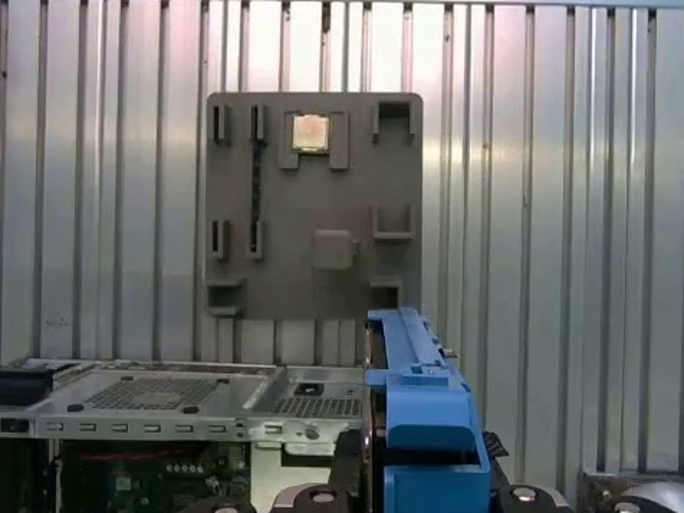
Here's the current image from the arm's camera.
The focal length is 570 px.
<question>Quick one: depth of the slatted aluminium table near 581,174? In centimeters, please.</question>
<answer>About 53.7 centimeters</answer>
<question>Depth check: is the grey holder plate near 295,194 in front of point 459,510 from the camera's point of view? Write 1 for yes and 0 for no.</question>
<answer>0</answer>
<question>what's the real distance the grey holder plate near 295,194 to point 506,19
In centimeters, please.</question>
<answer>About 26.8 centimeters</answer>
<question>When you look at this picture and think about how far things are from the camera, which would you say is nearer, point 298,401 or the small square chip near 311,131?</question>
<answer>Point 298,401</answer>
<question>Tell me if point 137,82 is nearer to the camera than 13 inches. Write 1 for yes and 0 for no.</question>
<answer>0</answer>
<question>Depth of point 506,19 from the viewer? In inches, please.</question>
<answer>About 21.3 inches</answer>
